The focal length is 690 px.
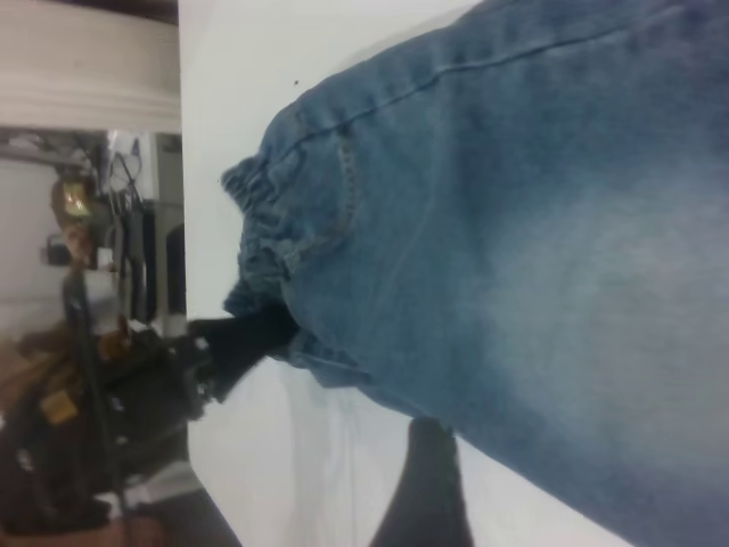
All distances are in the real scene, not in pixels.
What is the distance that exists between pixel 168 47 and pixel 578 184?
2.426ft

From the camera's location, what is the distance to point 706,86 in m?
0.219

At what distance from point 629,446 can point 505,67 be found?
0.154 m

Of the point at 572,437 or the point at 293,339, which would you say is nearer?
the point at 572,437

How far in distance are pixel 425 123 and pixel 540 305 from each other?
0.344ft

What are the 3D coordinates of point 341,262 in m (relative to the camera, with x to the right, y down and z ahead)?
(-0.010, -0.010, 0.397)

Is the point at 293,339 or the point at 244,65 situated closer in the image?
the point at 293,339

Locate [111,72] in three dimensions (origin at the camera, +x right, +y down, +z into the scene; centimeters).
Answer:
(-29.6, -24.8, 83.8)

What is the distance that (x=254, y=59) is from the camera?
0.600 metres

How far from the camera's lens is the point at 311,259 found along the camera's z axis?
0.415 m

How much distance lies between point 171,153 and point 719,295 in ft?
4.702

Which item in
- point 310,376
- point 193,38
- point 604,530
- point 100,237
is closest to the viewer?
point 604,530

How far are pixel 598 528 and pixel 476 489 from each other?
7.6 cm

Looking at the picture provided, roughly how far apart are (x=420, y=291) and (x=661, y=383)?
0.126m

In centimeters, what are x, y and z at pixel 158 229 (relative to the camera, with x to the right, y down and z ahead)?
(-45.0, -11.3, 157.1)

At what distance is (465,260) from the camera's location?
309mm

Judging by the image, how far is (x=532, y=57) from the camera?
0.271 metres

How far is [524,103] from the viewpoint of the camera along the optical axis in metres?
0.277

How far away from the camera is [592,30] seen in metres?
0.248

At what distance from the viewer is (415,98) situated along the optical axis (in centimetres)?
33.2

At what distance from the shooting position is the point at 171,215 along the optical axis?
1.547 m

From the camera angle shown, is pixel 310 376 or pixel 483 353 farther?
pixel 310 376

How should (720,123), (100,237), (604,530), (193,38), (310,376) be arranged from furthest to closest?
1. (100,237)
2. (193,38)
3. (310,376)
4. (604,530)
5. (720,123)
